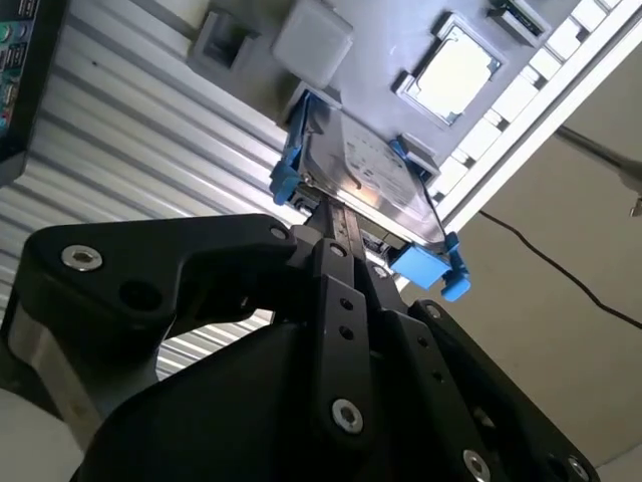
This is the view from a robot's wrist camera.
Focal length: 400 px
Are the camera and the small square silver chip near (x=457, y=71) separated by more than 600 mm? Nope.
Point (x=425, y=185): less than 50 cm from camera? Yep.
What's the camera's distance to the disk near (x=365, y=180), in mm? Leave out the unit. 223
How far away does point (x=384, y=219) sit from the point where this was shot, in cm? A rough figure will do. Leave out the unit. 20
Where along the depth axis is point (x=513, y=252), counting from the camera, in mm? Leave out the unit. 1375
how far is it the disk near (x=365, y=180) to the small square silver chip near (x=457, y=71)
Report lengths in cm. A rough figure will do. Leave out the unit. 13
